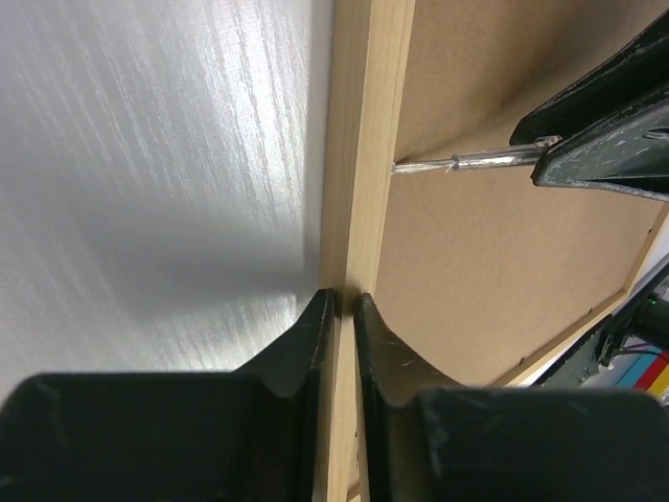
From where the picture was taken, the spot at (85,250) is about 97 mm away.
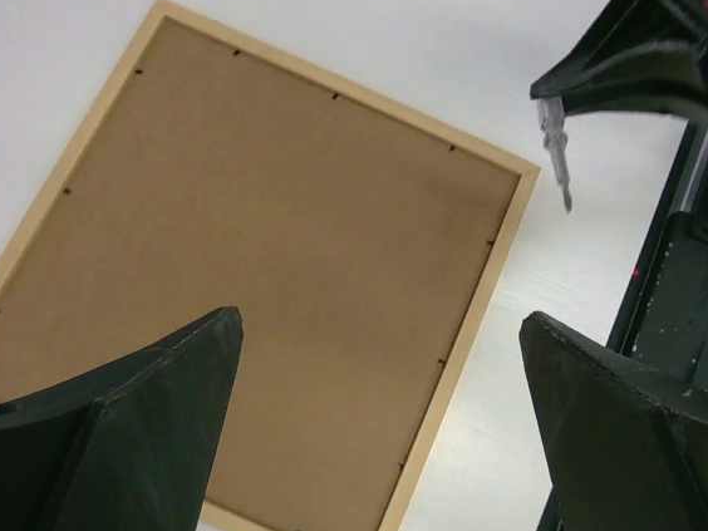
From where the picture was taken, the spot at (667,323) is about 456 mm away.
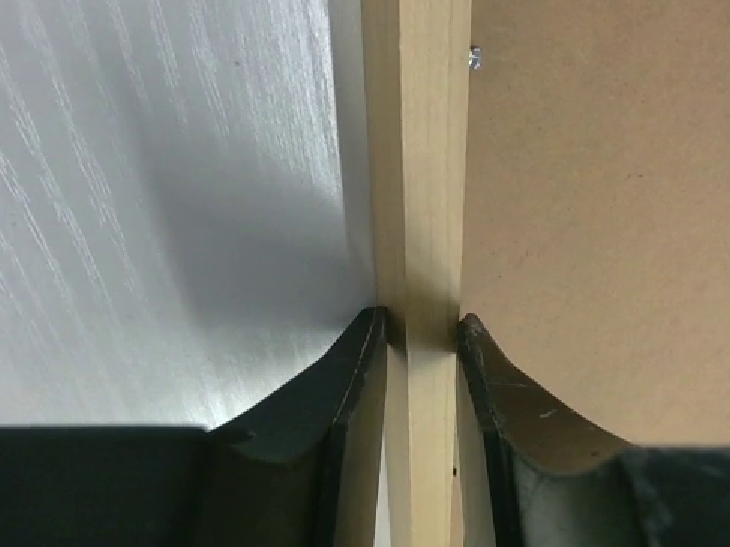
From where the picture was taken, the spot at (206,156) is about 111 mm away.
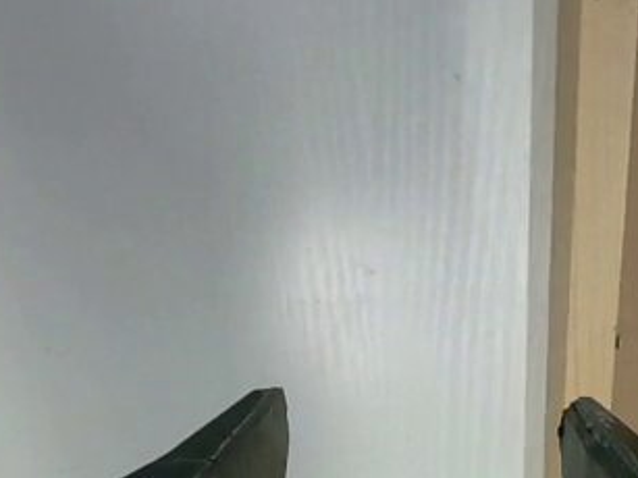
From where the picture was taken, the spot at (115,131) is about 209 mm away.
